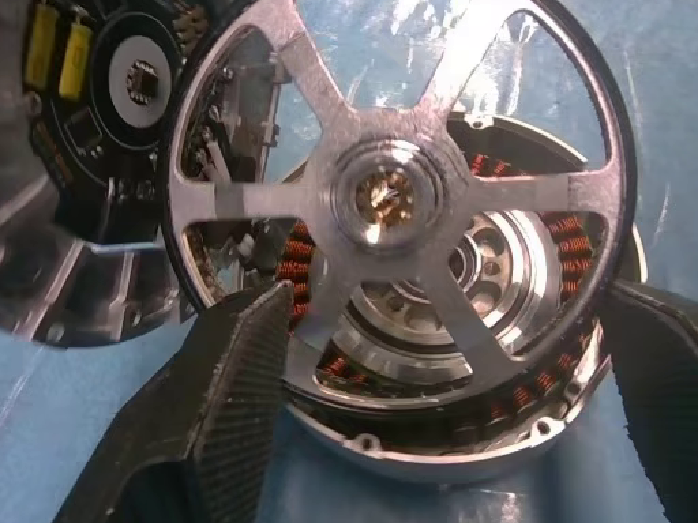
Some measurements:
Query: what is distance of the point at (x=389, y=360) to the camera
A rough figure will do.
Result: 115 mm.
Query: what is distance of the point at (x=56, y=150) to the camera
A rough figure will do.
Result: 86 mm.
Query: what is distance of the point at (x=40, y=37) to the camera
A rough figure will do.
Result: 82 mm.
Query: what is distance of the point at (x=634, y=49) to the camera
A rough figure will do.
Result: 205 mm.
